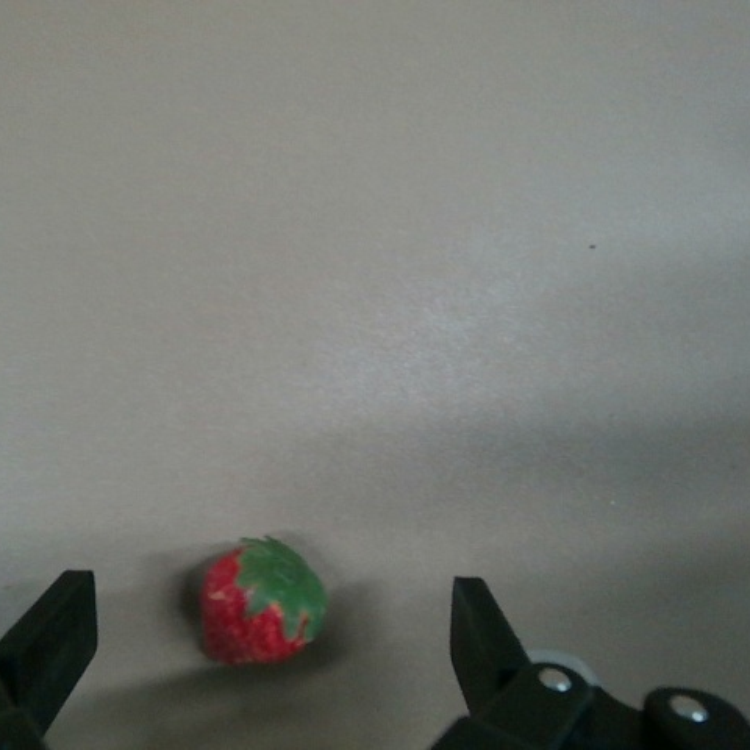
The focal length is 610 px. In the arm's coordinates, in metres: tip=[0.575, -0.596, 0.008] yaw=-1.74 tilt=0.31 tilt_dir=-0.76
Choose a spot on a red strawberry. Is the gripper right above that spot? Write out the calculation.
Red strawberry: pixel (264, 600)
Where the gripper would land: (274, 610)
Error right in the image ≈ -0.004 m
Error up in the image ≈ 0.005 m
Image right, in the arm's axes = (cos(yaw), sin(yaw)) = (cos(-1.74), sin(-1.74)) = (-0.168, -0.986)
Image up, in the arm's axes = (-sin(yaw), cos(yaw)) = (0.986, -0.168)
Move = error right * image right + error up * image up = -0.004 * (-0.168, -0.986) + 0.005 * (0.986, -0.168) = (0.006, 0.003) m
Target = tip + move = (0.575, -0.596) + (0.006, 0.003) = (0.581, -0.593) m
Length of the move = sqrt(0.006^2 + 0.003^2) = 0.007 m
Lined up (within 0.02 m)? 0.007 < 0.02, so yes
